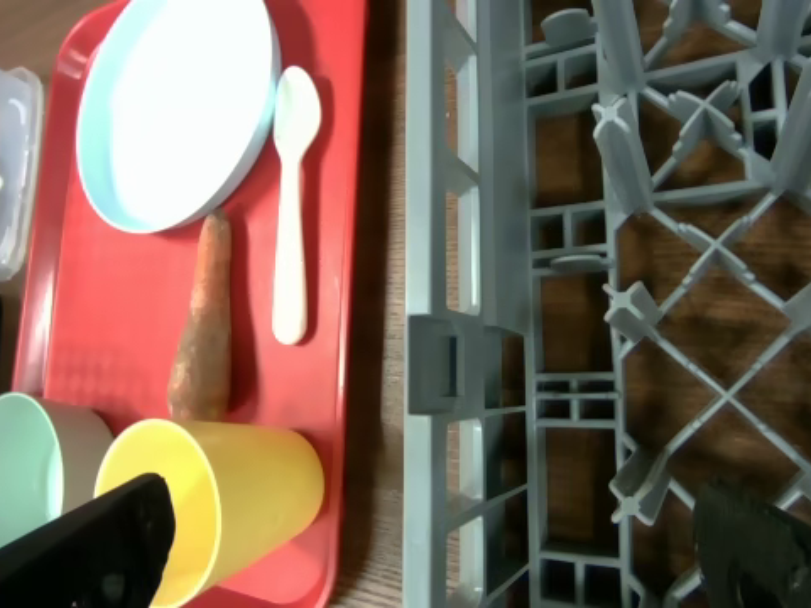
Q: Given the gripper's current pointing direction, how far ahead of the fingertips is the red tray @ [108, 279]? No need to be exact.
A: The red tray @ [108, 279]: 29 centimetres.
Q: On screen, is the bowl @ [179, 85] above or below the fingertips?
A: In the picture, the bowl @ [179, 85] is above the fingertips.
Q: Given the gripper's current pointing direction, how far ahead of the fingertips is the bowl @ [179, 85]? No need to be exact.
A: The bowl @ [179, 85]: 33 centimetres.
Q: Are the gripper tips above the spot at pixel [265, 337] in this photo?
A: No.
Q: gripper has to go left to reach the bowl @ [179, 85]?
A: Yes
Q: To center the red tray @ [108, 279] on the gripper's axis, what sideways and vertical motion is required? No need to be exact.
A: Move 23 centimetres to the left and 8 centimetres down.
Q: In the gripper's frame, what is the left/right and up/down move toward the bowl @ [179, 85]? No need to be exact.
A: The alignment correction needed for the bowl @ [179, 85] in the gripper's frame is 18 centimetres to the left and 5 centimetres up.
